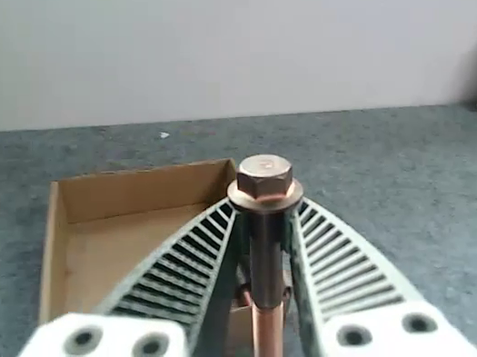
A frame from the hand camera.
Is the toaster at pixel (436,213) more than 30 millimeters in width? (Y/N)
I'd need a view that shows the toaster, and this one doesn't.
What's the distance to the bolt at pixel (265,184) from the camera position, in millimeters?
about 110 millimeters
